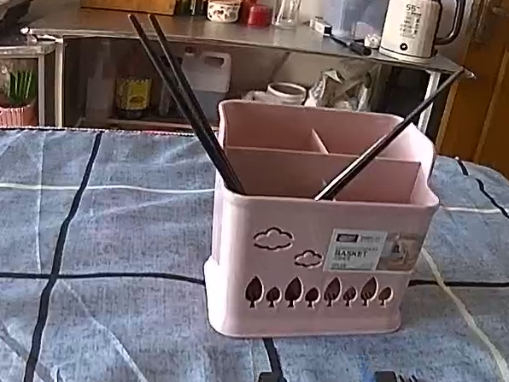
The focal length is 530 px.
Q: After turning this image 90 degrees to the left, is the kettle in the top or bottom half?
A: Top
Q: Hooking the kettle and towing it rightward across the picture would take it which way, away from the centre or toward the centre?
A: Away from the centre
